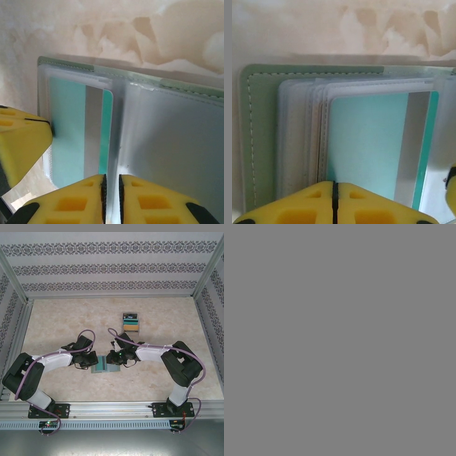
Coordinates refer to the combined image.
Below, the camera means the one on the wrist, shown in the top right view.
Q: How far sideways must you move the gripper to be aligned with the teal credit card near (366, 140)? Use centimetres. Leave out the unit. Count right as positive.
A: 1.3
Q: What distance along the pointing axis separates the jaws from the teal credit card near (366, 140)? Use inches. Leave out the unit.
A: 0.7
